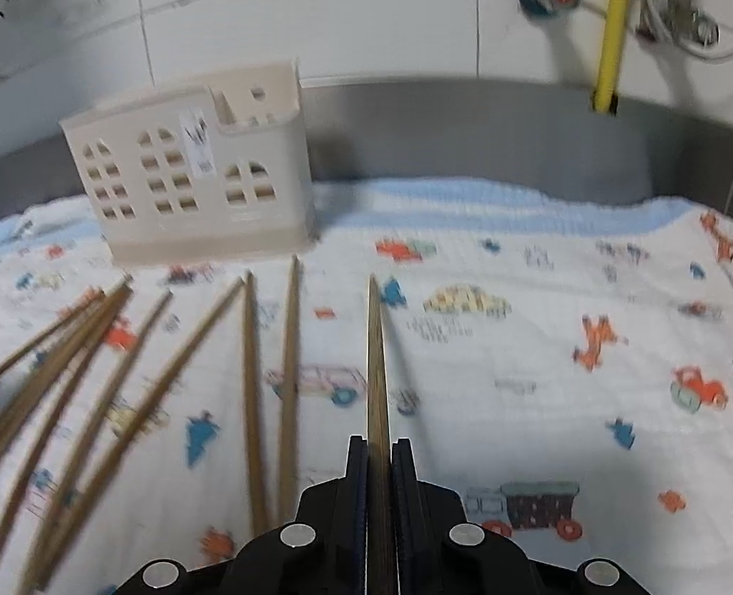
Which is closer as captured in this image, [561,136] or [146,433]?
[146,433]

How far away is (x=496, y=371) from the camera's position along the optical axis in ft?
0.747

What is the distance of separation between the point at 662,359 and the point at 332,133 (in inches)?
13.13

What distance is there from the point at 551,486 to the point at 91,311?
1.103 feet

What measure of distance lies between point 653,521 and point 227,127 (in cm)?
33.4

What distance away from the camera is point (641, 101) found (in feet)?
1.106

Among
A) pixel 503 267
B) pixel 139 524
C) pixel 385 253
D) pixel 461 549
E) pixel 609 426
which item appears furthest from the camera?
pixel 385 253

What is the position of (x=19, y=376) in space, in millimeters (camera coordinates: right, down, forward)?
(-259, 51, 248)

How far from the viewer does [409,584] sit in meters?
0.067

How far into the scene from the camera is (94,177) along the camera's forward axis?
0.993ft

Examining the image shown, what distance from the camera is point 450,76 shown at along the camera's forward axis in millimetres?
371

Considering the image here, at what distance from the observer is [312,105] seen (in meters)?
0.381

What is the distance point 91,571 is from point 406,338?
210mm

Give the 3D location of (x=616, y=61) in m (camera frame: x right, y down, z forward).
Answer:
(0.229, -0.227, 0.320)

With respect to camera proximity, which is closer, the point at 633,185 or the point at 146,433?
the point at 146,433

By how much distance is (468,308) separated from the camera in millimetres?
270

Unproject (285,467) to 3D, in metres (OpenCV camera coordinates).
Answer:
(-0.037, 0.077, 0.188)

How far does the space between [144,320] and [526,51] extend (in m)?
0.399

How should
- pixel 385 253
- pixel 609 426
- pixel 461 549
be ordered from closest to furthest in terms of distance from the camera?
pixel 461 549, pixel 609 426, pixel 385 253

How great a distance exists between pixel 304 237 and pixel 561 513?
265 millimetres

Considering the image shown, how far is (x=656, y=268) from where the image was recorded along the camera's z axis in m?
0.301

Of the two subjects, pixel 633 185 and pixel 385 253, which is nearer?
pixel 385 253

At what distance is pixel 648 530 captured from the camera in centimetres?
14.2
